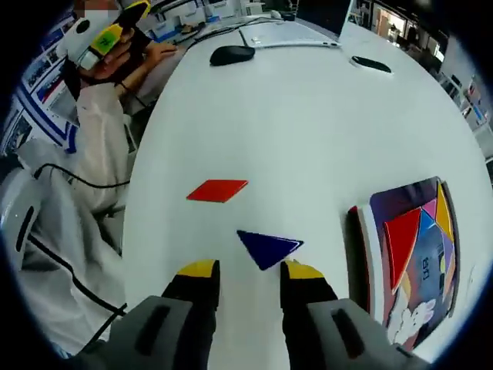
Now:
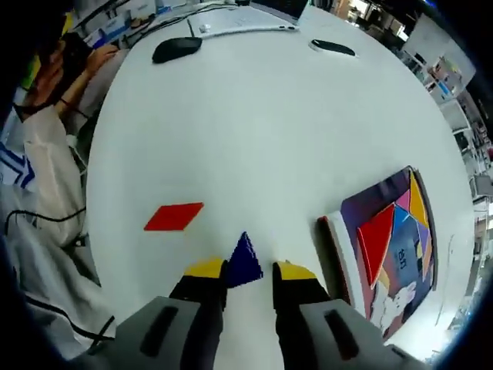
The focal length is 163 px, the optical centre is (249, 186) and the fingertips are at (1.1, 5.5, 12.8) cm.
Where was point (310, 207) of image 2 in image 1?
[343, 198]
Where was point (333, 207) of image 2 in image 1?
[364, 199]
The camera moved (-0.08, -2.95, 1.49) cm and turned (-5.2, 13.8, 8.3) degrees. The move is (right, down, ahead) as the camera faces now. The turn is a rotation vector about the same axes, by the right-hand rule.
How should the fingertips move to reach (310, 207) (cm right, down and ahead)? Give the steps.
Match in image 1: (343, 198)
Lens distortion: noticeable, but triangulation still works here
Corrected for the turn = (343, 198) rotated by (5.2, -13.8, -8.3) degrees = (296, 173)
Disparity in y = 173 - 207 = -34 px
Pixels from centre = 173 - 186 = -13 px
Depth = (focal length * move down - pixels from centre * move ahead) / disparity = (163 * (-2.95) - (-13) * 1.49) / (-34) = (-480.85 - (-19.37)) / (-34) = -461.48 / (-34) = 13.6 cm
Right of the camera: about 5.4 cm
Down from the camera: about 1.9 cm
From the fingertips = (right, down, depth) - fingertips = (5.4, 1.9, 13.6) - (1.1, 5.5, 12.8) = (4.3, -3.6, 0.8) cm
If I closed now, would that point be between the fingertips? no
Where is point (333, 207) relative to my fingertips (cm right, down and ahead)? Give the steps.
Match in image 1: (364, 199)
Lens distortion: noticeable, but triangulation still works here
Corrected for the turn = (364, 199) rotated by (5.2, -13.8, -8.3) degrees = (313, 171)
Disparity in y = 171 - 207 = -36 px
Pixels from centre = 171 - 186 = -15 px
Depth = (focal length * move down - pixels from centre * move ahead) / disparity = (163 * (-2.95) - (-15) * 1.49) / (-36) = (-480.85 - (-22.35)) / (-36) = -458.5 / (-36) = 12.7 cm
Right of the camera: about 7.2 cm
Down from the camera: about 1.9 cm
From the fingertips = (right, down, depth) - fingertips = (7.2, 1.9, 12.7) - (1.1, 5.5, 12.8) = (6.1, -3.6, -0.1) cm
If I closed now, would that point be between the fingertips? no
